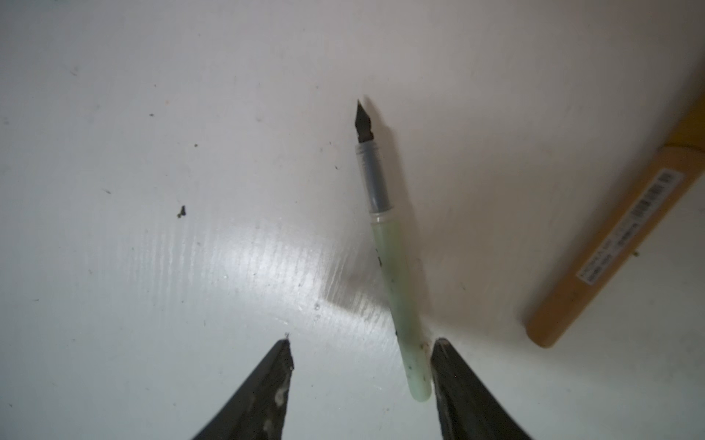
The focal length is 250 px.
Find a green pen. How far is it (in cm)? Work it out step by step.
Position in the image: (385, 225)
Edge pixels: (359, 102), (423, 401)
Apparent size = √((423 - 359)² + (401 - 102)²) = 306 px
True size ≈ 12.8 cm
Depth = focal length · true size / apparent size = 250 · 12.8 / 306 = 10.5 cm
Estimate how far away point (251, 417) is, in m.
0.071
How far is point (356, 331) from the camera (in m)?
0.120
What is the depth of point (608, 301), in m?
0.101
